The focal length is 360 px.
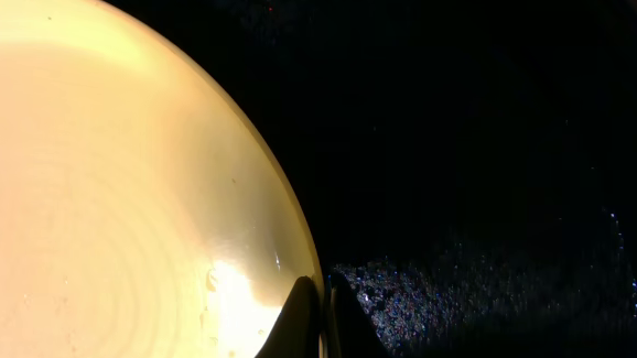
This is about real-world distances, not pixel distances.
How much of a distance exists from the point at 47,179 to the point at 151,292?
49 millimetres

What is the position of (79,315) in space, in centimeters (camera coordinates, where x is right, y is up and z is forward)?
(-7.9, -4.5, 11.6)

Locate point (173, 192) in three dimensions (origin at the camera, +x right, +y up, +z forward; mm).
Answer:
(-44, -4, 107)

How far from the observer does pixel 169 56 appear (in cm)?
10.2

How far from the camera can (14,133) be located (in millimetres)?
109

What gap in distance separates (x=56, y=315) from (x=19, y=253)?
2.4cm

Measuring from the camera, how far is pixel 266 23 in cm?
9.9

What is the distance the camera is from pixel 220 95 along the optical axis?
0.103 meters

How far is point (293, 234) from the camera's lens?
0.348 ft

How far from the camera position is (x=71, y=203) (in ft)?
0.363

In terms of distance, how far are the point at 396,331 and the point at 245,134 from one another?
0.076 meters

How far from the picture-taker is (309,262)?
0.348ft

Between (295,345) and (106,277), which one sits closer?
(295,345)

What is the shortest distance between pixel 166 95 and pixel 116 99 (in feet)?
0.053

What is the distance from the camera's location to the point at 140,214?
10.9 cm

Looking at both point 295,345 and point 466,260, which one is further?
point 466,260

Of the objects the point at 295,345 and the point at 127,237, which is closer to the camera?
the point at 295,345

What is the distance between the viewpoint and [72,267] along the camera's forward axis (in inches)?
4.49

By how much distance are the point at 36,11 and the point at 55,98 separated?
0.026 meters

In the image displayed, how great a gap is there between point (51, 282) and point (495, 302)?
14.1 cm

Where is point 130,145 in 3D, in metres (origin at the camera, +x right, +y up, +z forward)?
(-0.057, 0.010, 0.106)
